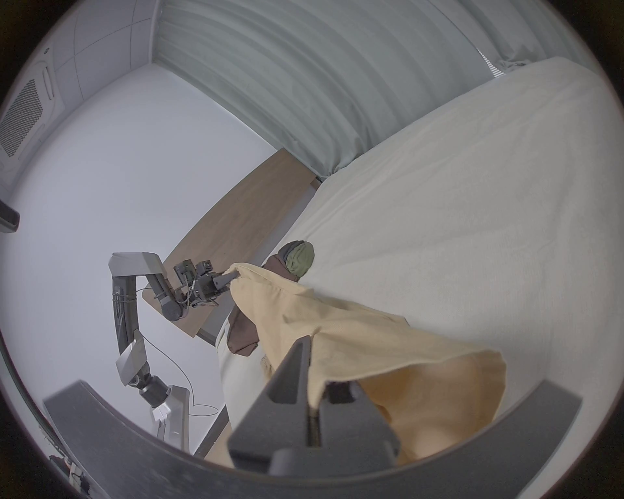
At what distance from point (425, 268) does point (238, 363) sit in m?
0.548

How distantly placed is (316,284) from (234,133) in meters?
1.482

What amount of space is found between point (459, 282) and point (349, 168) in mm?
1045

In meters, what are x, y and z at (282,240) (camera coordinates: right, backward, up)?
(-0.178, -1.016, 0.055)

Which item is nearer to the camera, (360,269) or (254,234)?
(360,269)

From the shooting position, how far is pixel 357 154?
1.075 metres

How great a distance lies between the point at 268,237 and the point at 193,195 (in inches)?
23.17

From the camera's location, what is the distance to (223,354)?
0.587 metres

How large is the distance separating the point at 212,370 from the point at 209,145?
5.134 ft

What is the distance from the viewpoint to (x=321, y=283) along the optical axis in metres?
0.398

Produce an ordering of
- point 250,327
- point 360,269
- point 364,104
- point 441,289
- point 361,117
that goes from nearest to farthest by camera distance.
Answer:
point 441,289
point 360,269
point 250,327
point 364,104
point 361,117

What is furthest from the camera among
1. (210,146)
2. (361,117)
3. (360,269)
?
(210,146)

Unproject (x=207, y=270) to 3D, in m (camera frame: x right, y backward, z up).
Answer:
(-0.262, -0.379, -0.052)

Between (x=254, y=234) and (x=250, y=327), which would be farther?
(x=254, y=234)

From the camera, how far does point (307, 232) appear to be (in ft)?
2.437

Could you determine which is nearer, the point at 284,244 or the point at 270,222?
the point at 284,244

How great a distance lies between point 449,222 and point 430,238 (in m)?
0.041

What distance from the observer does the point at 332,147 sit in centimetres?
114.3

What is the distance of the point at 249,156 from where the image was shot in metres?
1.215

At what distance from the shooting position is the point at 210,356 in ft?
2.578

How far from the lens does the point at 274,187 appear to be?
1198 millimetres

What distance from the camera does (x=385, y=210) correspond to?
1.245 ft

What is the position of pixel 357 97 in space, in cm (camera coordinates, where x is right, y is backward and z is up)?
(27.4, -78.1, 92.1)
